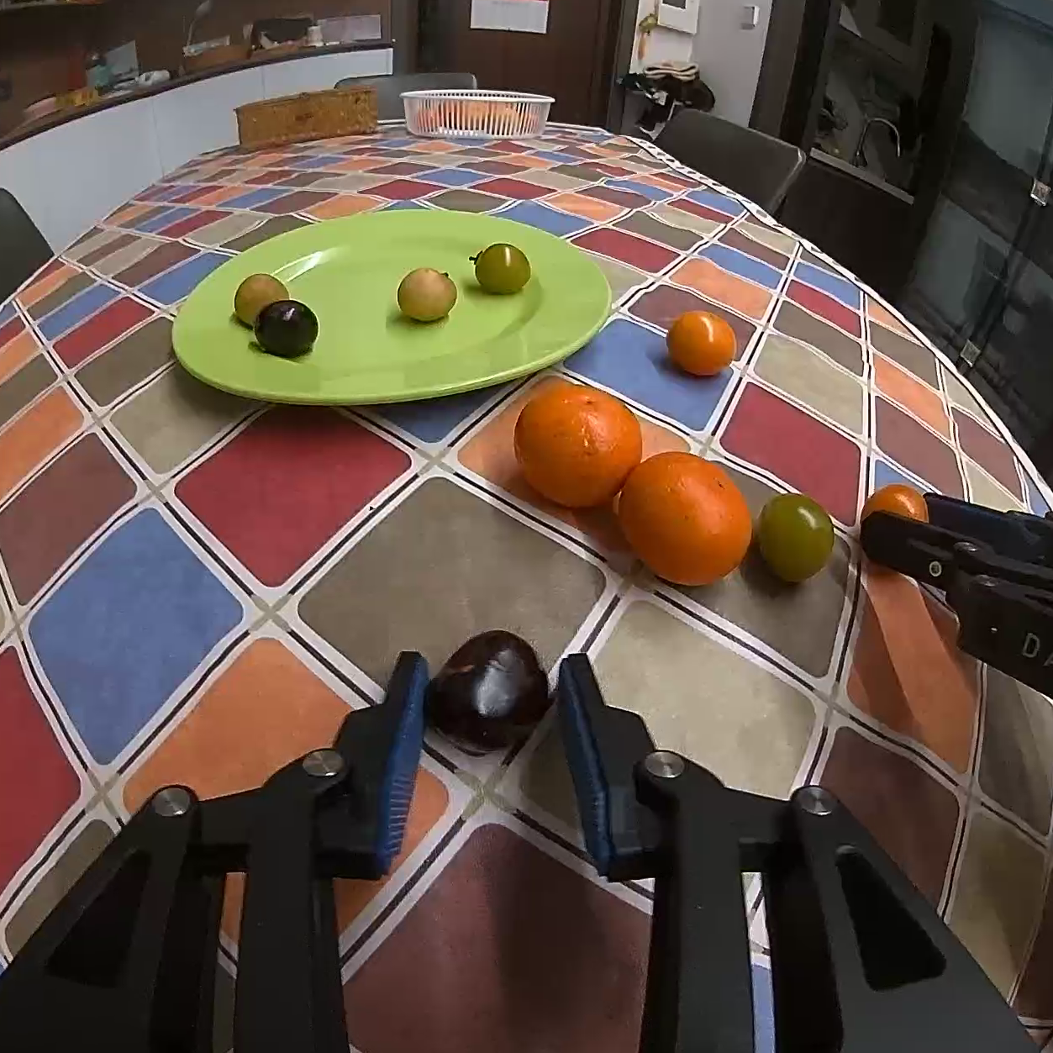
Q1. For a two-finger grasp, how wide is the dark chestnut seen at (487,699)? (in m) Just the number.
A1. 0.025

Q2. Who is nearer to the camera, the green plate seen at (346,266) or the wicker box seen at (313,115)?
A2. green plate

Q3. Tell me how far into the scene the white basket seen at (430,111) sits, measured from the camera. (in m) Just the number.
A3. 0.610

